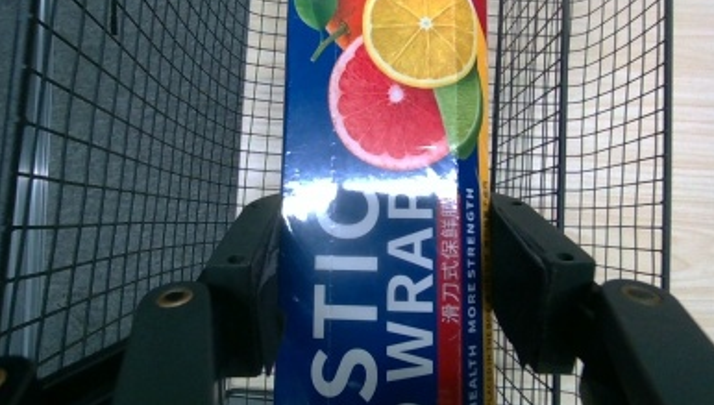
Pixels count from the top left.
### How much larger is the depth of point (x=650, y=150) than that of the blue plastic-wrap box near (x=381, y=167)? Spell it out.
twenty-five centimetres

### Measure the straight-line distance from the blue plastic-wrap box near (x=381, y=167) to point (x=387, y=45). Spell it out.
three centimetres

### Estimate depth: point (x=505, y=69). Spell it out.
thirty-three centimetres

